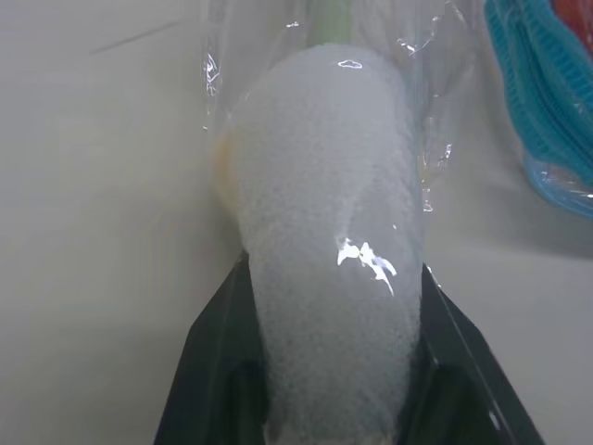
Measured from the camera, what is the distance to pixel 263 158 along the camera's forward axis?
6.9 centimetres

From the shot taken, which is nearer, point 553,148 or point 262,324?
point 262,324

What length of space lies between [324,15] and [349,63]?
0.030 metres

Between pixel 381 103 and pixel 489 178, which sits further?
pixel 489 178

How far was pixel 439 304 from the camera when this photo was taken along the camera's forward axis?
6.3 cm

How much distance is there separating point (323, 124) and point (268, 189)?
0.016 meters

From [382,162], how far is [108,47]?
0.384 feet

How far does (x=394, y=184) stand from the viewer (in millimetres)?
65

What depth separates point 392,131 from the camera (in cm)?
7.0

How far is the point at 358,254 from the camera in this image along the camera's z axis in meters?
0.059

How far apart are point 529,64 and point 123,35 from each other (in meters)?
0.136

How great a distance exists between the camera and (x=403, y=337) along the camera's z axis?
0.057 m

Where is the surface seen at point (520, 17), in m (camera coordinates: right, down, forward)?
(0.068, -0.063, 0.110)

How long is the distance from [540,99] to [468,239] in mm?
49

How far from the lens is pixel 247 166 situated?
7.1 cm

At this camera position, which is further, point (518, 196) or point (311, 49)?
point (518, 196)

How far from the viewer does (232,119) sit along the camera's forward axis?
82 millimetres

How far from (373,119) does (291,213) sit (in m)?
0.025

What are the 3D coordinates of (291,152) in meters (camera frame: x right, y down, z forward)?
(-0.001, -0.013, 0.066)

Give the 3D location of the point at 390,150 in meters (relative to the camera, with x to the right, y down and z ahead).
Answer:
(0.017, -0.014, 0.068)

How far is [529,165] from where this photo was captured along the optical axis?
110 mm
